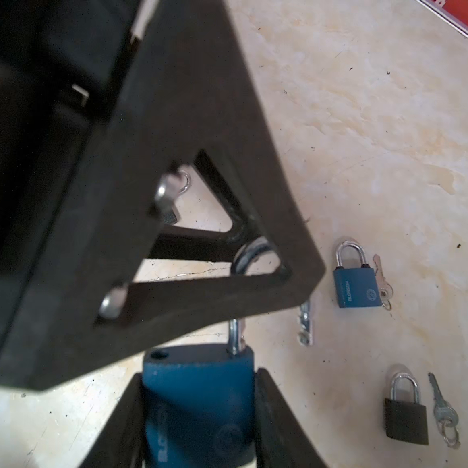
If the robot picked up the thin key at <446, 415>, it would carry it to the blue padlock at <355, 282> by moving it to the left in the frame.
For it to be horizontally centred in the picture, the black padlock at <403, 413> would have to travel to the left.
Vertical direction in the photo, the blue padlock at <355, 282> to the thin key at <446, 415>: down.
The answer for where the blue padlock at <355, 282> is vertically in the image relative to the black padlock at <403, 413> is up.
